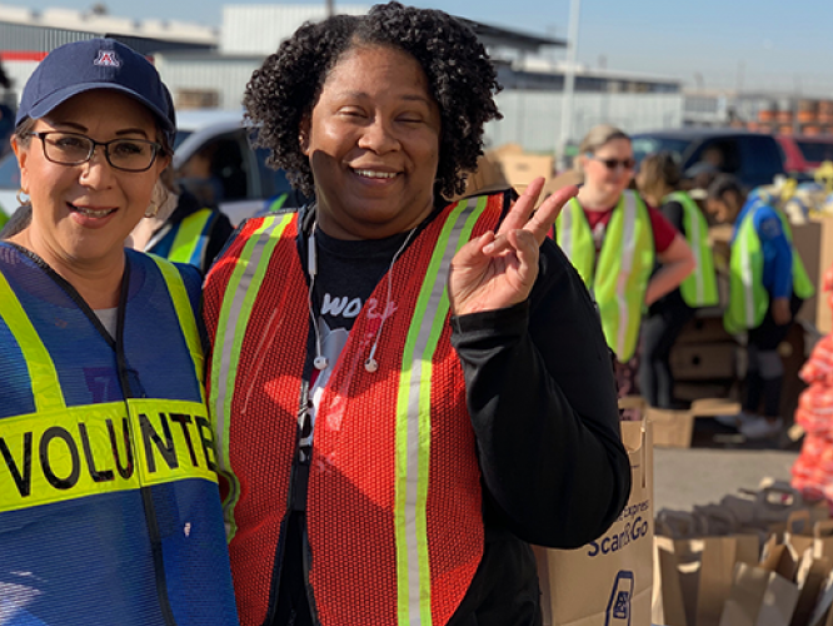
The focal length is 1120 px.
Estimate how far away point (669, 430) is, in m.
7.35
